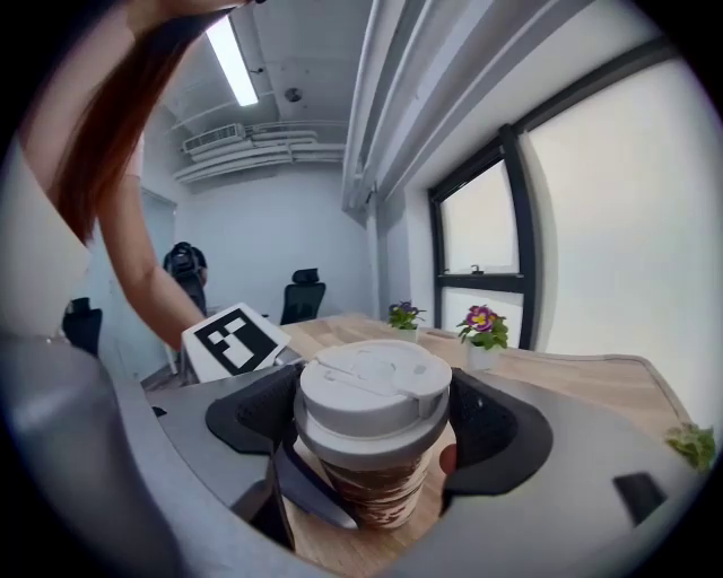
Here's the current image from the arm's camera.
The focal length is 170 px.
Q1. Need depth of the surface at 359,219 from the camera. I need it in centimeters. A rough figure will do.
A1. 243cm

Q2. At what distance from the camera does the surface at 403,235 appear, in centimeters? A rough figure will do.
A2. 159cm

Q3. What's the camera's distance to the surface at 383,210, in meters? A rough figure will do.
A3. 2.12m

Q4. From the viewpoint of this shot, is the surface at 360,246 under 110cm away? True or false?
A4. false

